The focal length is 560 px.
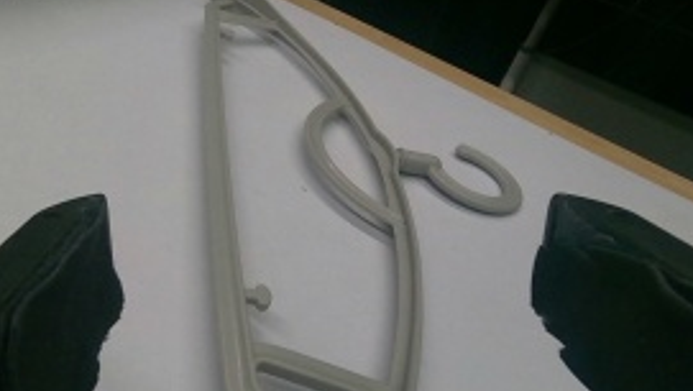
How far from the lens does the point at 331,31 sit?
47.0cm

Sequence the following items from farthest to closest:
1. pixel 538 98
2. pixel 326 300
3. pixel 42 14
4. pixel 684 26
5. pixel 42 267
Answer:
1. pixel 538 98
2. pixel 684 26
3. pixel 42 14
4. pixel 326 300
5. pixel 42 267

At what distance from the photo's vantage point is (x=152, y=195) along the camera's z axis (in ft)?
0.776

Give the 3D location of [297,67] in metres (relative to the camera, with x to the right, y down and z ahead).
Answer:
(-0.035, -0.091, 0.394)

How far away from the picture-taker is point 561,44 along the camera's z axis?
1.612 meters

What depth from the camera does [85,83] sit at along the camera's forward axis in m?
0.290

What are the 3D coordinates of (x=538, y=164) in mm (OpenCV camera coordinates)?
(125, -20, 387)

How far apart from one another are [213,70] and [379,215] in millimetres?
143

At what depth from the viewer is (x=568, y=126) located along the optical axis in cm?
49.7

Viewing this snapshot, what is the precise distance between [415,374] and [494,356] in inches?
1.62

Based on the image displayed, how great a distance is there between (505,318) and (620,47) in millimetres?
1546

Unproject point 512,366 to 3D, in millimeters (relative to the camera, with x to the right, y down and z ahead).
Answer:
(65, 68, 230)

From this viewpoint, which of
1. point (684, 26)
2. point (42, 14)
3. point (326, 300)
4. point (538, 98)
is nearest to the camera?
point (326, 300)

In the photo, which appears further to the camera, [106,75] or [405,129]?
[405,129]

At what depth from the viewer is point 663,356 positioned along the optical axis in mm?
73

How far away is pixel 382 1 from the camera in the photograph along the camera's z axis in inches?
75.72

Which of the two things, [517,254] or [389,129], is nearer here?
[517,254]

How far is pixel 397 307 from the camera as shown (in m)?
0.233

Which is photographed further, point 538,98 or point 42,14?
point 538,98

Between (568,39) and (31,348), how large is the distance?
1.723 metres

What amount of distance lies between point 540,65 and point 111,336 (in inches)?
64.81

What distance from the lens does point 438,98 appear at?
42.6 cm

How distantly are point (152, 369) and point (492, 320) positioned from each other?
145 mm
